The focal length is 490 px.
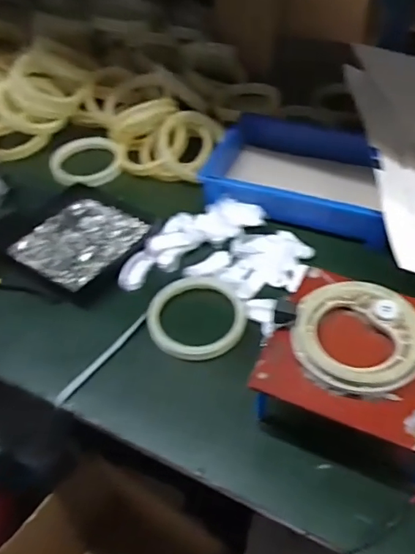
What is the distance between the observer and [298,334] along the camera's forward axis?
19.60 inches

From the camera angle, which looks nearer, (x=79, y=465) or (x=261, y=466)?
(x=261, y=466)

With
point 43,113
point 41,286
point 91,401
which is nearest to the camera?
point 91,401

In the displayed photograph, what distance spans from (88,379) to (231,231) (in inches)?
12.61

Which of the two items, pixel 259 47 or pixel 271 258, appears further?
pixel 259 47

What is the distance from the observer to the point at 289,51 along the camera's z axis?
104.1cm

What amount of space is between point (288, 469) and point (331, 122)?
26.92 inches

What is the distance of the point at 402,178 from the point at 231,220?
25.9cm

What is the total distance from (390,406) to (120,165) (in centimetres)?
62.5

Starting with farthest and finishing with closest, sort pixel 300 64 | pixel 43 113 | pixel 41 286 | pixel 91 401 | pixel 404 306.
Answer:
1. pixel 300 64
2. pixel 43 113
3. pixel 41 286
4. pixel 91 401
5. pixel 404 306

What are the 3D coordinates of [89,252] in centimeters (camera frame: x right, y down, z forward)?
(-17.4, -3.4, 73.4)

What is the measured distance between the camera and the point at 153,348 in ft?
2.033

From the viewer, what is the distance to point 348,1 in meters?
1.732

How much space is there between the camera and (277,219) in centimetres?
75.2

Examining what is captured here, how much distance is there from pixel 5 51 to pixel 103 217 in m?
0.591

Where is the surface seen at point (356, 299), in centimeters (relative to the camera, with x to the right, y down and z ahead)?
(16.3, 2.6, 52.6)

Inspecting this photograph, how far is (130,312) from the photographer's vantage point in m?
0.694

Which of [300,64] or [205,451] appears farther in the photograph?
[300,64]

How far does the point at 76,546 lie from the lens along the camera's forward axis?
3.547 ft

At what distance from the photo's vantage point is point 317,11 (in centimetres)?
181.4

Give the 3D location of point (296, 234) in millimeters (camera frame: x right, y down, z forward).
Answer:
(135, -63, 739)

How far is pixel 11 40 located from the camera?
1147 mm

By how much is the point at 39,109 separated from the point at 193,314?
0.531m
